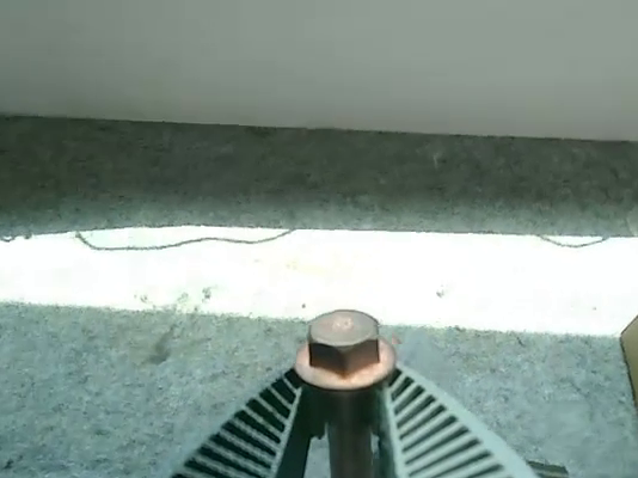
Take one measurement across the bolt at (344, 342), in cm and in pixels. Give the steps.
True size ≈ 1.4 cm
Endpoints: (308, 342), (378, 342)
Size in the image = 378 − 308 = 70 px
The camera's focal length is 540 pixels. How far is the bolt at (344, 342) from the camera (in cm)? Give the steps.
Depth = focal length × true size ÷ size in the image = 540 × 1.4 ÷ 70 = 10.8 cm
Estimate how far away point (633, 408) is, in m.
0.335
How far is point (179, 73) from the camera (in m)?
0.425
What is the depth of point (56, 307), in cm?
35.0
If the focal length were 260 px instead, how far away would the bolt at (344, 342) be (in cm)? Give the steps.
Depth = focal length × true size ÷ size in the image = 260 × 1.4 ÷ 70 = 5.2 cm
